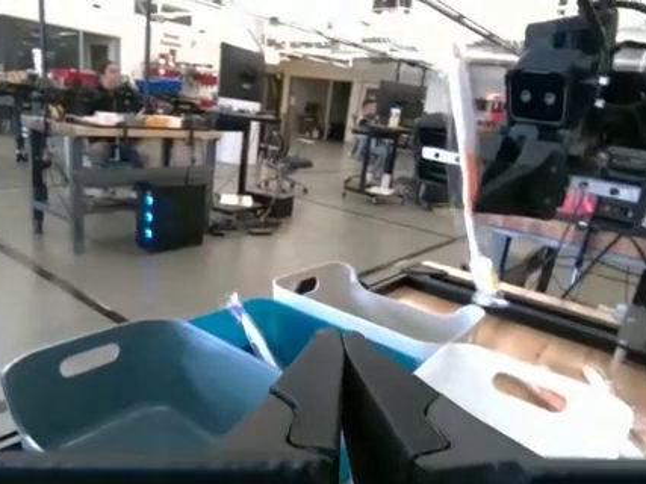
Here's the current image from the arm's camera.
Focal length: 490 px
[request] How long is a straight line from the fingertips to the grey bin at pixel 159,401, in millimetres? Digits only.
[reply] 340
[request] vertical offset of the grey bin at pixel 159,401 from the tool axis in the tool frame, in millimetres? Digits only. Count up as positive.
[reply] -186
